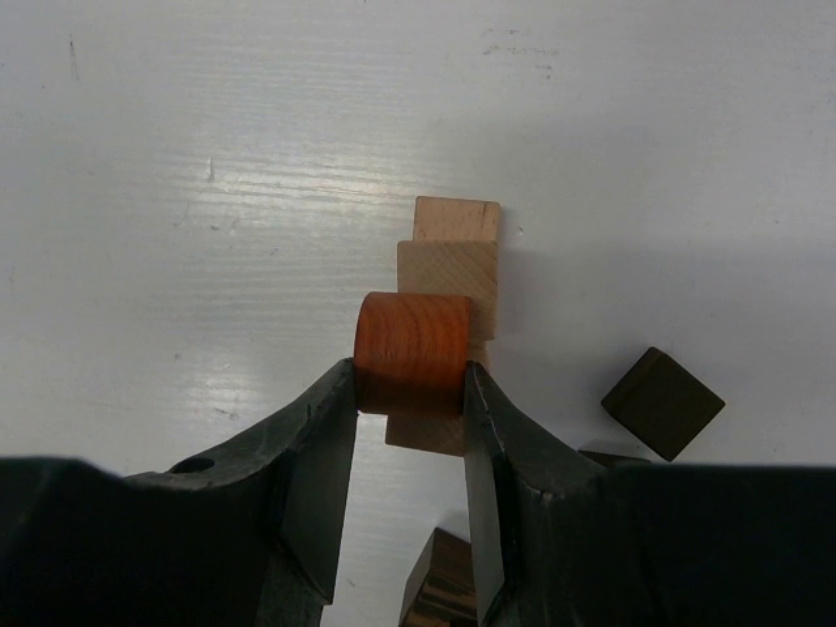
Would moving the dark brown wooden cube at pixel x=660, y=401 leftward in the camera view bring it horizontally closer to the light tan stepped wooden block at pixel x=451, y=268? Answer in JSON.
Answer:
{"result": "yes"}
With x increasing rightward, is the step dx from the image centre to the dark brown wooden cube at pixel x=660, y=401 positive? Answer in JSON.
Answer:
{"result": "yes"}
